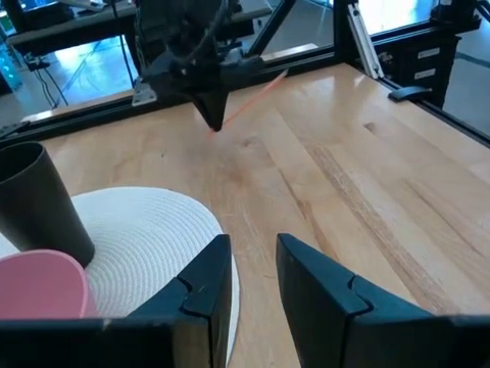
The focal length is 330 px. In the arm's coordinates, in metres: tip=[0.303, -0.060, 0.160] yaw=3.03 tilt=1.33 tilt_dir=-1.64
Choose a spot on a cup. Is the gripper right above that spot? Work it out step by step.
Cup: pixel (9, 184)
Spot straight below the gripper: below the picture
Gap right in the picture ≈ -0.197 m
Gap up in the picture ≈ 0.150 m
Picture right, in the arm's axes = (cos(yaw), sin(yaw)) = (cos(3.03), sin(3.03)) = (-0.994, 0.111)
Picture up, in the arm's axes = (-sin(yaw), cos(yaw)) = (-0.111, -0.994)
Move = gap right × picture right + gap up × picture up = -0.197 × (-0.994, 0.111) + 0.150 × (-0.111, -0.994) = (0.179, -0.171) m
Goal = tip + move = (0.303, -0.060) + (0.179, -0.171) = (0.482, -0.231) m
Distance to move = √(0.179² + (-0.171)²) = 0.248 m
Lined up (within 0.02 m)? 0.248 ≥ 0.02, so no
